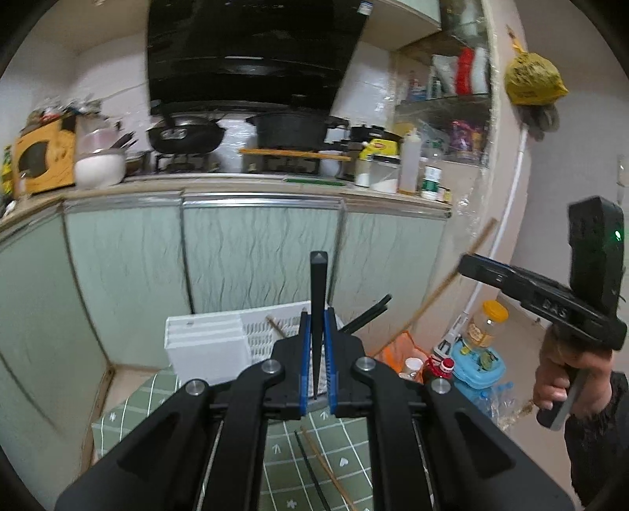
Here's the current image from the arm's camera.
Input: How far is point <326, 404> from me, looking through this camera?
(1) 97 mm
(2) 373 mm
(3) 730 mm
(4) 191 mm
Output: 2
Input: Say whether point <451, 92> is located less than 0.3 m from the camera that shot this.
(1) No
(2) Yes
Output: 1
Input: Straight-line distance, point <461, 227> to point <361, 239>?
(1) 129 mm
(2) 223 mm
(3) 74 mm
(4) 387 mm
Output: 4
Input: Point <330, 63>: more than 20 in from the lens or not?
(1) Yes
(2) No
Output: 1
